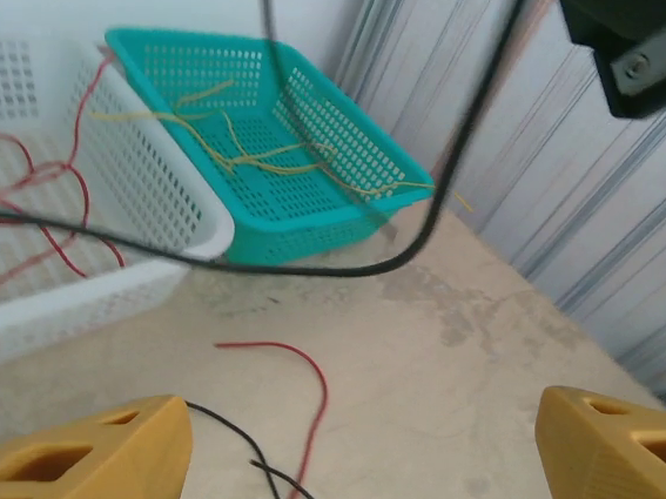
Question: If you stood in front of the camera, facing it, which way, left or right, would you turn your head to look straight at the white basket seen at [150, 196]?
(a) left
(b) right
Answer: b

Question: With x growing to the right, is centre_x minus the white basket seen at [150, 196]'s x less than zero?
(a) no
(b) yes
Answer: a

